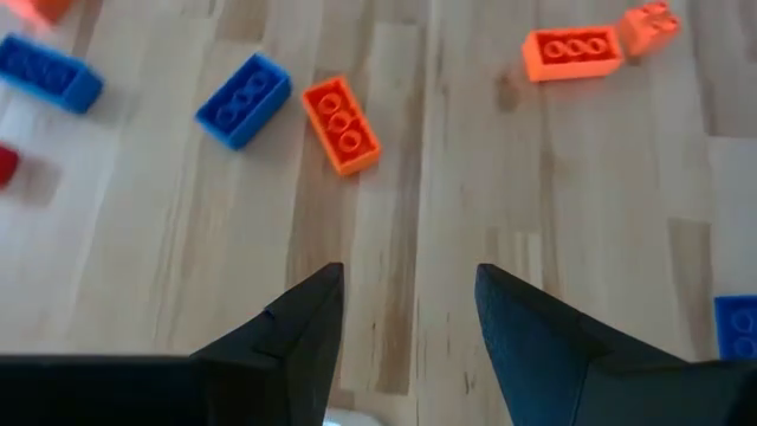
Q: Is the orange block at (350, 143)'s width under 78mm?
A: Yes
Q: what length is the blue block at (245, 102)
Use millimeters. Reply in plain English.
A: around 67mm
Q: Quick question, how long is the orange block at (350, 143)? Use millimeters. Reply in plain English.
A: It's about 68mm long.
Q: Could you estimate how far the orange block at (350, 143) is from the camera? Use millimeters. Reply in plain English.
A: 268mm from the camera.
